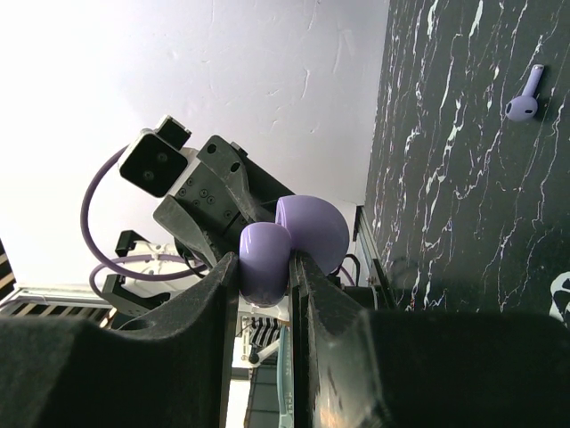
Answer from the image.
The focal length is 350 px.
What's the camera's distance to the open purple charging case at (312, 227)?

0.140 m

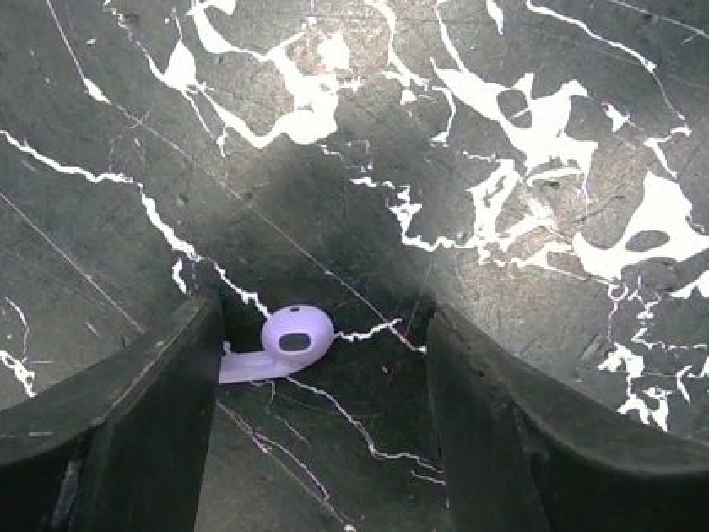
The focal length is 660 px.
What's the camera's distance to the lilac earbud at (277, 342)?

0.137 m

